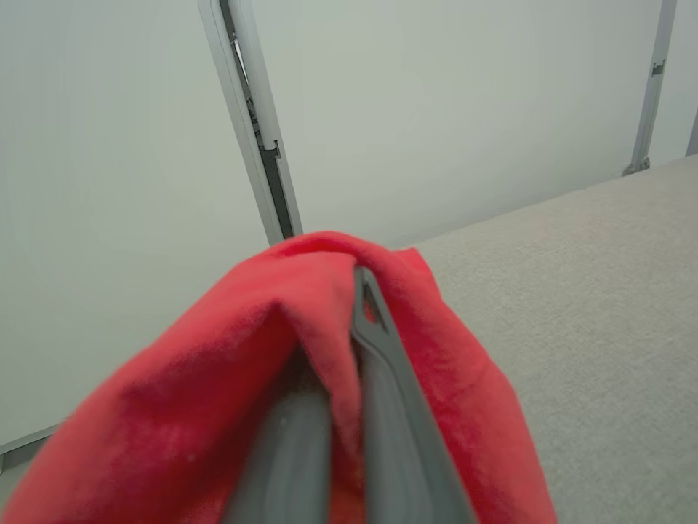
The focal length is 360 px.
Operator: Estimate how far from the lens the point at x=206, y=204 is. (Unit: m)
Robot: 0.636 m from the camera.
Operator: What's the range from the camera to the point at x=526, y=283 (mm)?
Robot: Estimated at 380 mm.
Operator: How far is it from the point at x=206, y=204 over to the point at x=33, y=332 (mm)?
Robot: roughly 375 mm
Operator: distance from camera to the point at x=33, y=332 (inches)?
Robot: The depth is 23.8 in.
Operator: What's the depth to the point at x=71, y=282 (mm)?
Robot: 597 mm.
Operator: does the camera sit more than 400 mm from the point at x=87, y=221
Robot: yes
